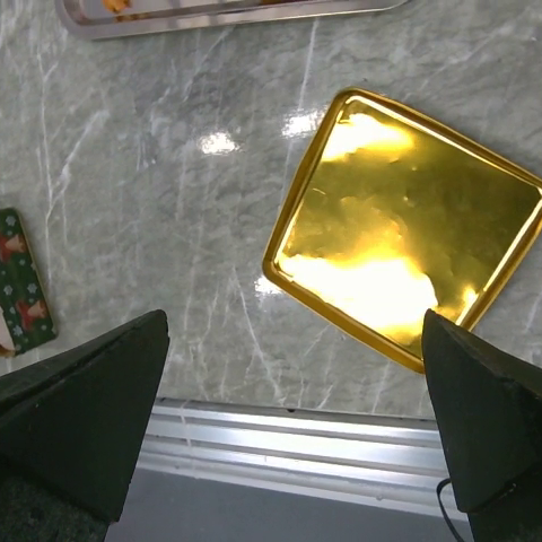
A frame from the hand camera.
> I'm about to grab the gold tray. How wide is it? In mm, please.
181 millimeters
> Need depth of the gold tray from the camera. In mm, please.
346 millimeters
